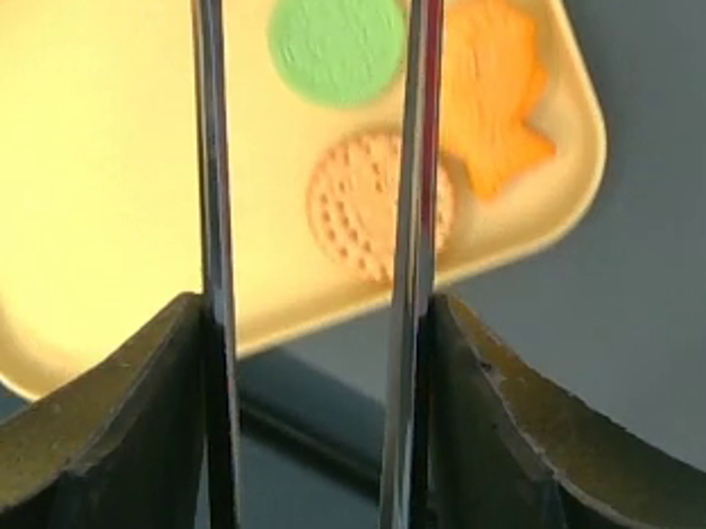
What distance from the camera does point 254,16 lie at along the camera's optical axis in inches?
11.05

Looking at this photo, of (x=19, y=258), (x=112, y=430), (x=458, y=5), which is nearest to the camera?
(x=112, y=430)

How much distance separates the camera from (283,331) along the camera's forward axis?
297 mm

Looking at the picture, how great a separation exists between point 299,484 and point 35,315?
11.1 cm

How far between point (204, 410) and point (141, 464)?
4.0 centimetres

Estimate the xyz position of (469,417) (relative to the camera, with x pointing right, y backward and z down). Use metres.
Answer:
(0.013, -0.103, 0.017)

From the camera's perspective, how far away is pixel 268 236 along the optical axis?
29.8cm

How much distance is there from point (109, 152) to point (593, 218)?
162 millimetres

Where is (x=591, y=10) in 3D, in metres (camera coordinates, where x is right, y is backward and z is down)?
(0.075, -0.274, -0.080)

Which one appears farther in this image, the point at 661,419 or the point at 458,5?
the point at 661,419

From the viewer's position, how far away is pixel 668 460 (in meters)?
0.085

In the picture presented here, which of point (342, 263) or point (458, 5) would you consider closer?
point (458, 5)

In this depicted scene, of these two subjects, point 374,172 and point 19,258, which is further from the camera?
point 19,258

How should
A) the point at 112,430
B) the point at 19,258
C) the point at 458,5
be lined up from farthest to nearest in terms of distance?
1. the point at 19,258
2. the point at 458,5
3. the point at 112,430

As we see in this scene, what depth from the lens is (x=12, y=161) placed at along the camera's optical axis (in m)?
0.299

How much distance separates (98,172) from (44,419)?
0.219 metres

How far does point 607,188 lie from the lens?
0.288 meters

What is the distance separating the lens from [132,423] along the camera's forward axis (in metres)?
0.089

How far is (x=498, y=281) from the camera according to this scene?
0.978ft

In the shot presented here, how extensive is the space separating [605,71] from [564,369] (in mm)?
100

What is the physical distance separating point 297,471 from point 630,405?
117 mm

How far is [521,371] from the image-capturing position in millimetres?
108

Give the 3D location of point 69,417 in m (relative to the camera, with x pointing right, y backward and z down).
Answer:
(-0.029, -0.092, 0.015)
